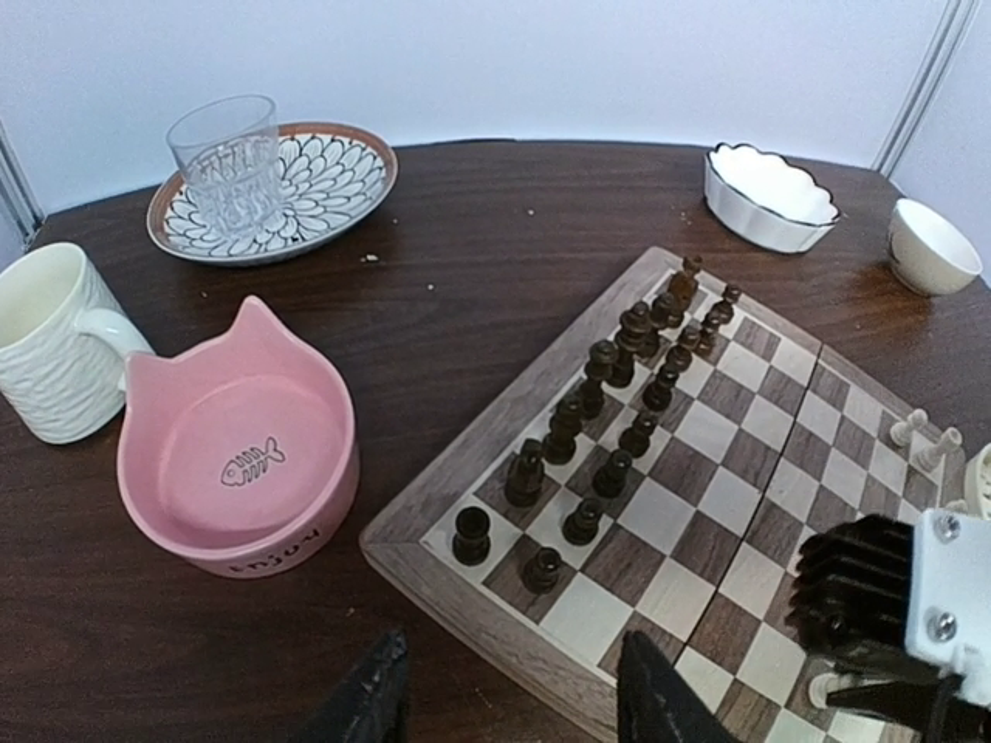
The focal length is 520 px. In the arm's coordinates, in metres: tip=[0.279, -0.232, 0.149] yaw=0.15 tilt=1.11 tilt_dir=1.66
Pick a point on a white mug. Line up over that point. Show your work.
White mug: pixel (54, 355)
Going straight down, the gripper lands at: (478, 704)
Gap right in the image ≈ -0.240 m
Gap up in the image ≈ 0.123 m
Image right, in the arm's axes = (cos(yaw), sin(yaw)) = (cos(0.15), sin(0.15)) = (0.989, 0.149)
Image up, in the arm's axes = (-sin(yaw), cos(yaw)) = (-0.149, 0.989)
Move = gap right × image right + gap up × image up = -0.240 × (0.989, 0.149) + 0.123 × (-0.149, 0.989) = (-0.256, 0.086) m
New position = tip + move = (0.279, -0.232) + (-0.256, 0.086) = (0.023, -0.146) m
Length of the move = √((-0.256)² + 0.086²) = 0.270 m
Lined up before the move (within 0.02 m)? 0.270 ≥ 0.02, so no
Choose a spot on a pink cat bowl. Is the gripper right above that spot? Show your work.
Pink cat bowl: pixel (231, 457)
Going straight down, the gripper lands at: (478, 704)
Gap right in the image ≈ -0.136 m
Gap up in the image ≈ 0.109 m
Image right, in the arm's axes = (cos(yaw), sin(yaw)) = (cos(0.15), sin(0.15)) = (0.989, 0.149)
Image up, in the arm's axes = (-sin(yaw), cos(yaw)) = (-0.149, 0.989)
Move = gap right × image right + gap up × image up = -0.136 × (0.989, 0.149) + 0.109 × (-0.149, 0.989) = (-0.151, 0.088) m
New position = tip + move = (0.279, -0.232) + (-0.151, 0.088) = (0.128, -0.144) m
Length of the move = √((-0.151)² + 0.088²) = 0.175 m
Lined up (within 0.02 m)? 0.175 ≥ 0.02, so no
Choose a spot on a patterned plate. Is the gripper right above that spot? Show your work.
Patterned plate: pixel (332, 178)
Going straight down, the gripper lands at: (478, 704)
Gap right in the image ≈ -0.147 m
Gap up in the image ≈ 0.380 m
Image right, in the arm's axes = (cos(yaw), sin(yaw)) = (cos(0.15), sin(0.15)) = (0.989, 0.149)
Image up, in the arm's axes = (-sin(yaw), cos(yaw)) = (-0.149, 0.989)
Move = gap right × image right + gap up × image up = -0.147 × (0.989, 0.149) + 0.380 × (-0.149, 0.989) = (-0.202, 0.354) m
New position = tip + move = (0.279, -0.232) + (-0.202, 0.354) = (0.077, 0.122) m
Length of the move = √((-0.202)² + 0.354²) = 0.408 m
Lined up (within 0.02 m)? 0.408 ≥ 0.02, so no
